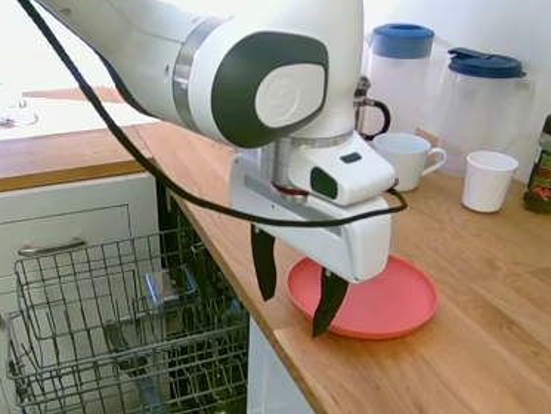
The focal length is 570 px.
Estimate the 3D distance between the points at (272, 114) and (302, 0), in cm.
9.1
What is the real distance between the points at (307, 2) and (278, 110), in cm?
8.7
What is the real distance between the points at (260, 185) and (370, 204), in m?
0.136
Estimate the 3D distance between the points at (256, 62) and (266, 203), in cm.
21.0
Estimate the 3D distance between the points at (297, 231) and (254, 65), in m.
0.204
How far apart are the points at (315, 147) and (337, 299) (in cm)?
16.7
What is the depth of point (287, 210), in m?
0.566
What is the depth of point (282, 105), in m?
0.419
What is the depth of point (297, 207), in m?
0.556
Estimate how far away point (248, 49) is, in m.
0.395
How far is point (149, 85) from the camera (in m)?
0.459
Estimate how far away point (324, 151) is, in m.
0.497
